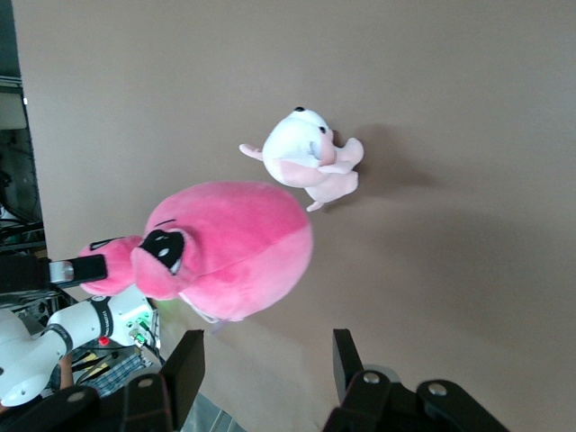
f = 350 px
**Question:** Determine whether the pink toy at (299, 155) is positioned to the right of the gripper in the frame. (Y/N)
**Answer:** Y

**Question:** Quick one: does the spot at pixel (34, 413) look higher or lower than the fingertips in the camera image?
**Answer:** Lower

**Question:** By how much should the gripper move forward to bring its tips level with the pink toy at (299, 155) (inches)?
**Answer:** Around 12.6 inches

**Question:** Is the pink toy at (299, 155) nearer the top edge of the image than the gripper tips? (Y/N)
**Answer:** Y

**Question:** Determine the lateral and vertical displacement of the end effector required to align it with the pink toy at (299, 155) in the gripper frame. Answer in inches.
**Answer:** Right 1.0 inches and up 4.2 inches

